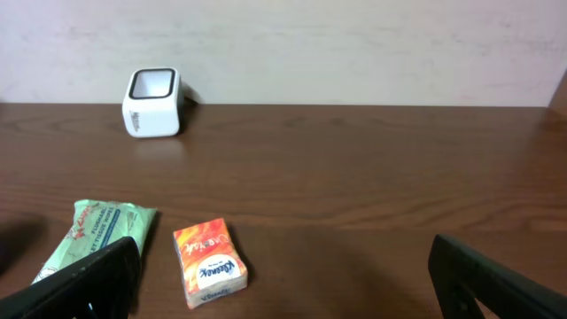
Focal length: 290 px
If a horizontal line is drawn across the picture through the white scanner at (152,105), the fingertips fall below it.
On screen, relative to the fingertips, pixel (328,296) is lower.
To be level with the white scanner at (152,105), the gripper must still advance 37 centimeters.
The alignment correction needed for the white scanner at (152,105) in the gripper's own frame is 21 centimeters left and 4 centimeters down.
